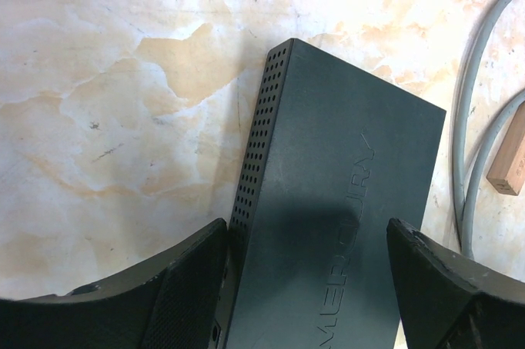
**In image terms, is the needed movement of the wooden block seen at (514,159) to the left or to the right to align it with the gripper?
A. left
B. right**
A.

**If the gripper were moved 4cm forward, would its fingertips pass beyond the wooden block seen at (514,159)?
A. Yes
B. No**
B.

